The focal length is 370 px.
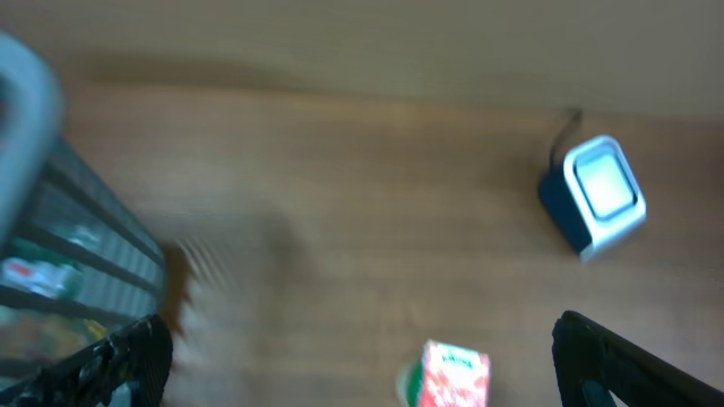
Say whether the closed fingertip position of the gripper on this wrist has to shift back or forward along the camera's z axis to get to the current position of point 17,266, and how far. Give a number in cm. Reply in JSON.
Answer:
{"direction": "forward", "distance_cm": 10.8}

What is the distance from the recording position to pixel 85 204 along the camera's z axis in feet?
0.867

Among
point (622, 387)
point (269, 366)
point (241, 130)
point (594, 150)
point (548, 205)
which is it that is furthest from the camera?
point (241, 130)

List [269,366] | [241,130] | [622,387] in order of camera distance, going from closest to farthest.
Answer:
[622,387] < [269,366] < [241,130]

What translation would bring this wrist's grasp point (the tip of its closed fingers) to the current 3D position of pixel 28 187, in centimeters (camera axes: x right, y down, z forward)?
(-17.4, -4.3, 9.5)

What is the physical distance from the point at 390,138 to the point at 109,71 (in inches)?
16.58

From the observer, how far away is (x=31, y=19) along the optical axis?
45.2cm

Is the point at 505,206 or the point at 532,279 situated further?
the point at 505,206

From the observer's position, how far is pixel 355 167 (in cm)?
51.2

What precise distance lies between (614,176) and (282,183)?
0.416 metres

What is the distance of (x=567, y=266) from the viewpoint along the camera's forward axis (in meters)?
0.469

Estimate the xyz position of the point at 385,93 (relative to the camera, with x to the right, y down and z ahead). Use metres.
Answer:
(0.034, -0.167, 0.551)

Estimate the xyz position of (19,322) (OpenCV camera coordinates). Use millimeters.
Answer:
(-197, 68, 209)

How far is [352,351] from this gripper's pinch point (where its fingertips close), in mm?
347

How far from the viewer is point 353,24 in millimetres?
441

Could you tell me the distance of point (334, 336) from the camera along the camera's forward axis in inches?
16.56

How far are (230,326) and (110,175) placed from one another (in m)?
0.267

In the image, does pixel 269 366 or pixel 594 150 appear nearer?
pixel 269 366

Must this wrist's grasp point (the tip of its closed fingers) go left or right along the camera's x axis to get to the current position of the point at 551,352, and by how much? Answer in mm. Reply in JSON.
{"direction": "right", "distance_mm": 48}

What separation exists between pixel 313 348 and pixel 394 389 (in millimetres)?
99

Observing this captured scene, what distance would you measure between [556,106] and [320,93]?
36.2cm

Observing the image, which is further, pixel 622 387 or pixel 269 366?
pixel 269 366

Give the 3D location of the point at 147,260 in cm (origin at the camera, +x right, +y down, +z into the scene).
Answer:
(-21.8, 5.7, 36.9)

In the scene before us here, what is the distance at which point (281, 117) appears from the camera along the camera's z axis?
21.26 inches

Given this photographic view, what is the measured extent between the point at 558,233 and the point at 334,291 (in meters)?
0.305

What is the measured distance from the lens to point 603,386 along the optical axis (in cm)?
7.3

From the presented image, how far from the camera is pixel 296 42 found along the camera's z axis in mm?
470
